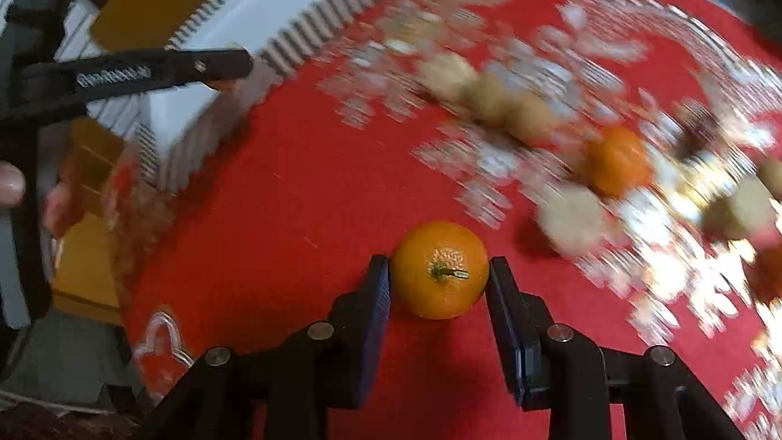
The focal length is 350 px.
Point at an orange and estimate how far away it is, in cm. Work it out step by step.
Pixel: (439, 265)
Opposite edges: (390, 270), (488, 270)
Size in pixels = 488 - 390 = 98 px
Actual size ≈ 3.1 cm
Distance from the camera = focal length · actual size / size in pixels = 350 · 3.1 / 98 = 11.1 cm
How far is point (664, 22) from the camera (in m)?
0.19
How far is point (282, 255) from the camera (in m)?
0.20
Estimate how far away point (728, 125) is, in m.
0.15
